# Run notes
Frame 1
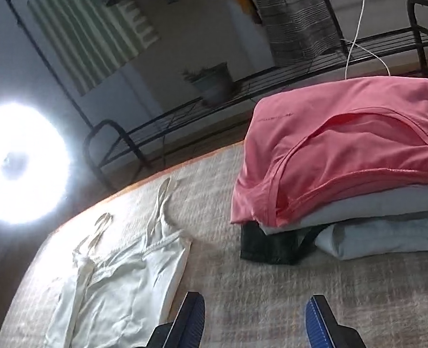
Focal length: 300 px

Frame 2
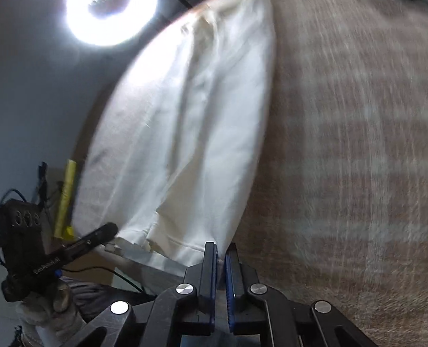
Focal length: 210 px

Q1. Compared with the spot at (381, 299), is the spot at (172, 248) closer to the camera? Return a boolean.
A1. false

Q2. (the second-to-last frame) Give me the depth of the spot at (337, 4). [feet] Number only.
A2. 3.7

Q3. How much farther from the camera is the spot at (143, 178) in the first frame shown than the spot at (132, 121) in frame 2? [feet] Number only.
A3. 3.7

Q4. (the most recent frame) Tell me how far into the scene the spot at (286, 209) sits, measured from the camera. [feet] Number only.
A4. 0.4

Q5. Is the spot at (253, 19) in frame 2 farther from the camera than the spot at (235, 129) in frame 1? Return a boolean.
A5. false

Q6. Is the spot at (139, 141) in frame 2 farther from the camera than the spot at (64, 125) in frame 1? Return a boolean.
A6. false

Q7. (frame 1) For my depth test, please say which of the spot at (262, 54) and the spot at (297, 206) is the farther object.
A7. spot at (262, 54)

